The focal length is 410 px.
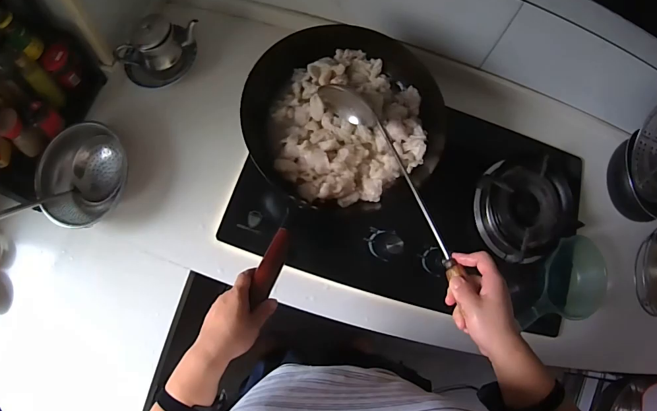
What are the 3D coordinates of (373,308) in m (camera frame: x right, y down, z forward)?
(0.086, 0.198, 0.763)

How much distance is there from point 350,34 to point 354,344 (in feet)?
3.17

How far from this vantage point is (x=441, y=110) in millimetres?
662

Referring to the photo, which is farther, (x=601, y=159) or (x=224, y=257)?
(x=601, y=159)

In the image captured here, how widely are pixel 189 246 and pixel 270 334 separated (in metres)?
0.66

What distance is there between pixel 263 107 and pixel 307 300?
36.2 centimetres

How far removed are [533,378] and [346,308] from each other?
0.42 meters

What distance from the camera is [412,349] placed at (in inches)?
50.69

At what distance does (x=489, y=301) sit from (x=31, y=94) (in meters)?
0.92

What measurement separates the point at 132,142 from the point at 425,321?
71.0 centimetres

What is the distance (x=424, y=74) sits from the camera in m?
0.67

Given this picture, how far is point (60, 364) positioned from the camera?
658 millimetres

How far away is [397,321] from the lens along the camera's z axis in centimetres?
76.1

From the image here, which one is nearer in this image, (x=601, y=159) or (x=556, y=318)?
(x=556, y=318)

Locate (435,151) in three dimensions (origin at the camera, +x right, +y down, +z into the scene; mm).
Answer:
(175, -86, 645)

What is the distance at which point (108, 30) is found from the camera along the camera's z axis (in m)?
0.70

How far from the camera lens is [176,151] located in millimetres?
814

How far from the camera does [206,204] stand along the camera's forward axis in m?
0.78

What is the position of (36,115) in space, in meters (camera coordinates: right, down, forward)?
(-0.596, -0.163, 0.658)

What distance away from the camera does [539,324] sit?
75.5 centimetres
